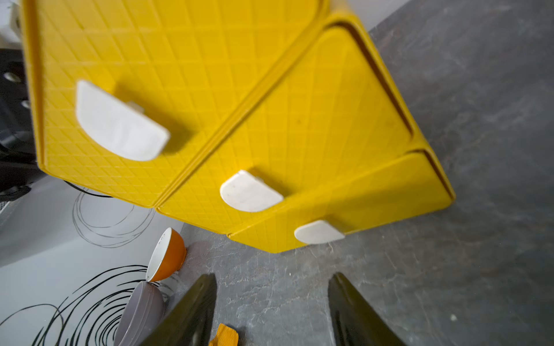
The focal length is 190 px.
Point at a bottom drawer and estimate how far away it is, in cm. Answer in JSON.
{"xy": [401, 191], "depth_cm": 12.3}
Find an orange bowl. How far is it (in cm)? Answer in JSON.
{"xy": [170, 251], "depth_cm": 43.6}
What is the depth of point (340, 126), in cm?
9.0
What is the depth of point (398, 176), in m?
0.112
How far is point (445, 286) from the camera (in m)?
0.123
